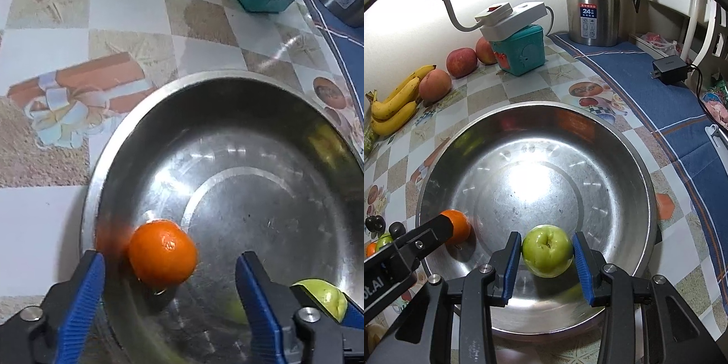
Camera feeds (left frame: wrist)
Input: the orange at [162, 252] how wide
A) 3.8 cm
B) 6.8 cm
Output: A) 3.8 cm
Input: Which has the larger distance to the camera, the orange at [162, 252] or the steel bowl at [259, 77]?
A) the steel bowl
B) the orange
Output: A) the steel bowl
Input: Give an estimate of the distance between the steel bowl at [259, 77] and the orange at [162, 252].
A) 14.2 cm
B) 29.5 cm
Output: A) 14.2 cm
